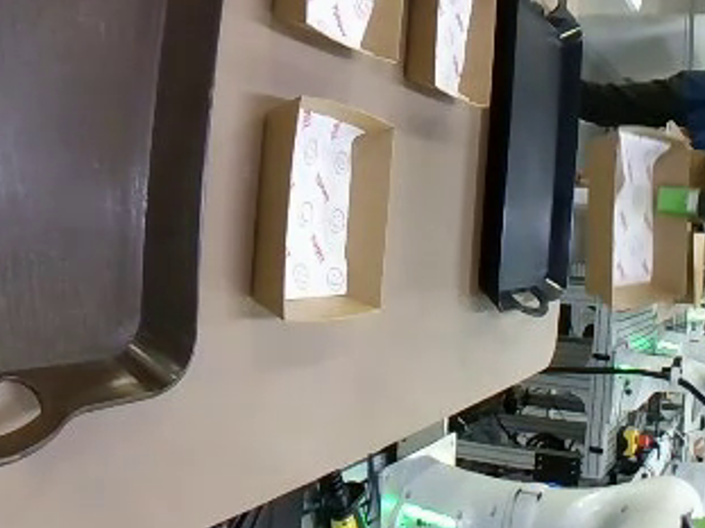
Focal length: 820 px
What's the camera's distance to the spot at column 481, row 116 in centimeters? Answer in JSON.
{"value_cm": 87.3}
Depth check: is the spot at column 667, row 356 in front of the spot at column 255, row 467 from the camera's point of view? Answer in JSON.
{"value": false}
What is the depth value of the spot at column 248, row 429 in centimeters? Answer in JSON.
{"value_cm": 54.3}
